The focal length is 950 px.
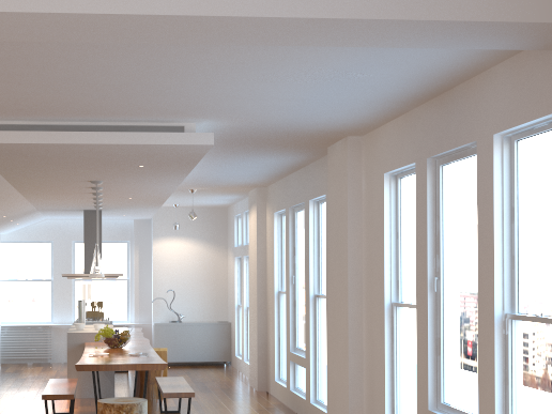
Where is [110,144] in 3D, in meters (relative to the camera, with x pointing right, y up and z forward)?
(-1.22, 0.46, 6.99)

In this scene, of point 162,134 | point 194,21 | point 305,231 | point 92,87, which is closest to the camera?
point 194,21

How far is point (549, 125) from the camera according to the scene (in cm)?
498

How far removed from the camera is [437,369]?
6.38m

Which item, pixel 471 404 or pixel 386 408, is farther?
pixel 386 408

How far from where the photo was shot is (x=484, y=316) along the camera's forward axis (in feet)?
18.0

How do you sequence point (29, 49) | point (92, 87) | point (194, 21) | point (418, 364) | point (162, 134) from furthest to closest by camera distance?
1. point (162, 134)
2. point (418, 364)
3. point (92, 87)
4. point (29, 49)
5. point (194, 21)

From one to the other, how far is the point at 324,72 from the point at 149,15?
1.76m

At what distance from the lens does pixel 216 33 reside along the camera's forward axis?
4225mm

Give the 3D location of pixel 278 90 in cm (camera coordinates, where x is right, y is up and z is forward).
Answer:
(1, 72, 598)

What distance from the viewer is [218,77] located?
18.2 ft

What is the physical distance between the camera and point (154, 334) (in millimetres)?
15742

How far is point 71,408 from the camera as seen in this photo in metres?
9.25

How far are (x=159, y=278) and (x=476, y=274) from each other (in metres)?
10.9

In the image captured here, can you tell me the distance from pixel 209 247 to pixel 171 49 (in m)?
11.7

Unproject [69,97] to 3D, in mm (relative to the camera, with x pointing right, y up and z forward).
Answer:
(-1334, 704, 6078)

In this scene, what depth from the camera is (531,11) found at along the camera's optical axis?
4.18 m

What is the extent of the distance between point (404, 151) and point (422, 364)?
1.53m

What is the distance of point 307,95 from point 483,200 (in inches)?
53.1

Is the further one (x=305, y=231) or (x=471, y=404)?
(x=305, y=231)

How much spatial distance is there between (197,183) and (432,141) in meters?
5.97

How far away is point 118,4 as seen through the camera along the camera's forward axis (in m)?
3.87

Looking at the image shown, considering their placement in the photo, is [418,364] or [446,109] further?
[418,364]
